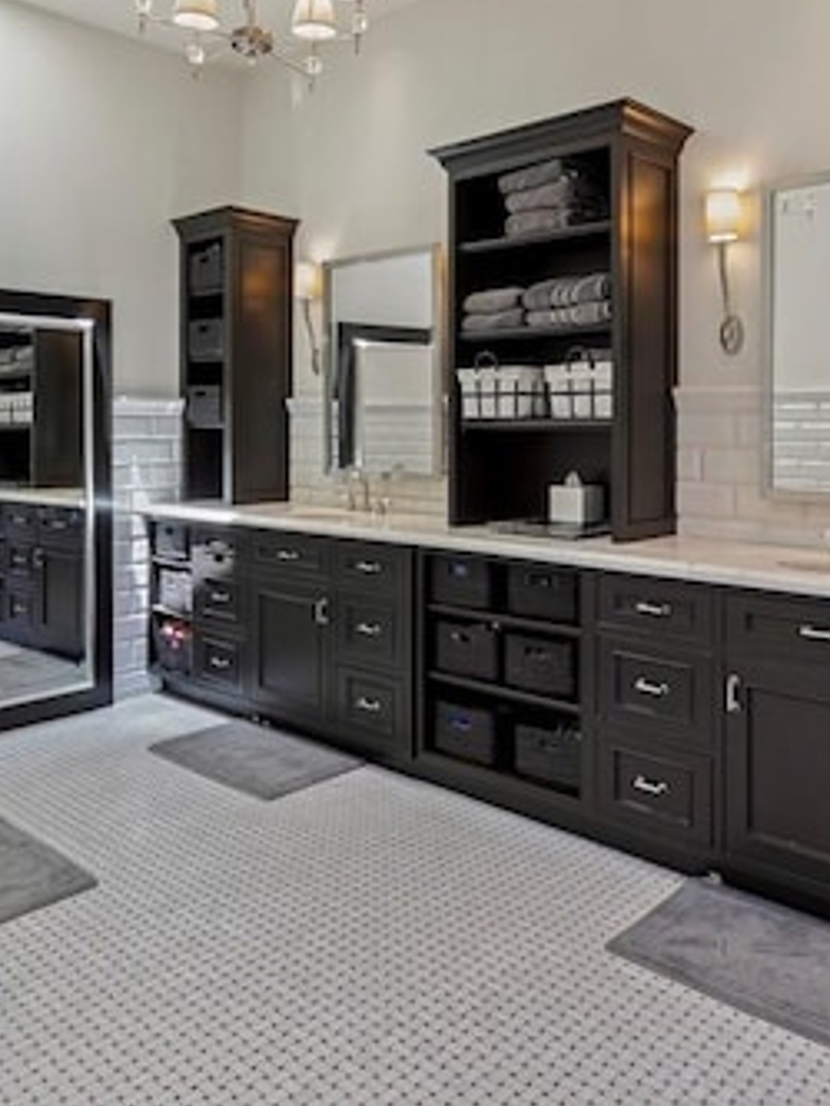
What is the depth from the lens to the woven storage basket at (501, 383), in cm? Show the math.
Edge pixels: (457, 386), (546, 386)
Actual size across the view ~ 35.0 cm
Apparent size = 546 - 457 = 89 px
Focal length ~ 1010 px
Distance = focal length * actual size / apparent size = 1010 * 35.0 / 89 = 397.2 cm
